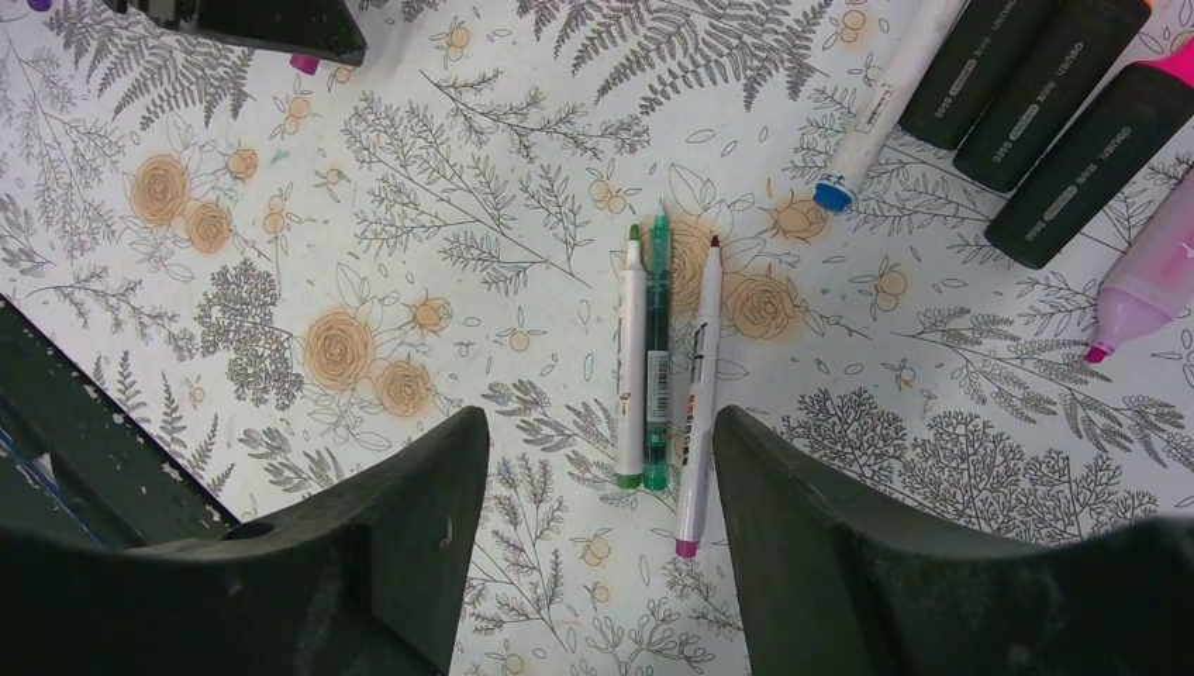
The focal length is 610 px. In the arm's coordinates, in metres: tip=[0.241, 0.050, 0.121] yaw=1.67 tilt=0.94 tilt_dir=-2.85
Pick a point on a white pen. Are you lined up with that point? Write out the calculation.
White pen: pixel (703, 365)
Spot straight below the gripper: (668, 398)
Error right in the image ≈ 0.015 m
Error up in the image ≈ 0.014 m
Image right, in the arm's axes = (cos(yaw), sin(yaw)) = (cos(1.67), sin(1.67)) = (-0.099, 0.995)
Image up, in the arm's axes = (-sin(yaw), cos(yaw)) = (-0.995, -0.099)
Move = error right × image right + error up × image up = 0.015 × (-0.099, 0.995) + 0.014 × (-0.995, -0.099) = (-0.015, 0.014) m
Target = tip + move = (0.241, 0.050) + (-0.015, 0.014) = (0.226, 0.064) m
Distance to move = √((-0.015)² + 0.014²) = 0.021 m
Lined up (within 0.02 m)? 0.021 ≥ 0.02, so no
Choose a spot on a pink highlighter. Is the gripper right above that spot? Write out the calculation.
Pink highlighter: pixel (1146, 295)
Spot straight below the gripper: (668, 398)
Error right in the image ≈ 0.169 m
Error up in the image ≈ 0.037 m
Image right, in the arm's axes = (cos(yaw), sin(yaw)) = (cos(1.67), sin(1.67)) = (-0.099, 0.995)
Image up, in the arm's axes = (-sin(yaw), cos(yaw)) = (-0.995, -0.099)
Move = error right × image right + error up × image up = 0.169 × (-0.099, 0.995) + 0.037 × (-0.995, -0.099) = (-0.054, 0.164) m
Target = tip + move = (0.241, 0.050) + (-0.054, 0.164) = (0.187, 0.214) m
Distance to move = √((-0.054)² + 0.164²) = 0.173 m
Lined up (within 0.02 m)? 0.173 ≥ 0.02, so no
